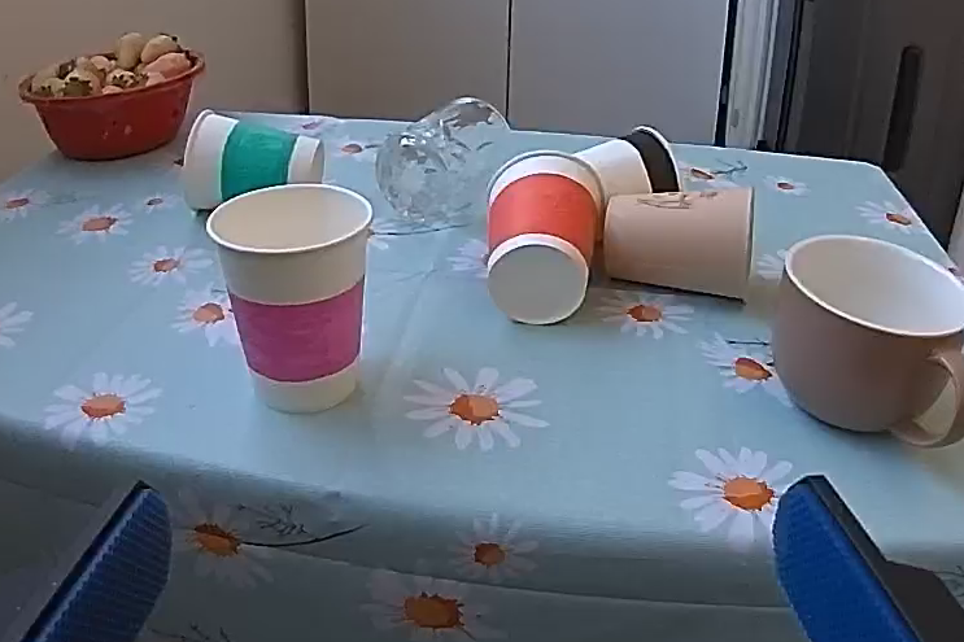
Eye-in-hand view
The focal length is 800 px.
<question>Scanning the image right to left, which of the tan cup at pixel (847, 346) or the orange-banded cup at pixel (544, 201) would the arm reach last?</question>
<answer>the orange-banded cup</answer>
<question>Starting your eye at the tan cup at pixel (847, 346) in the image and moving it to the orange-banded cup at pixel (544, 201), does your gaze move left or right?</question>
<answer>left</answer>
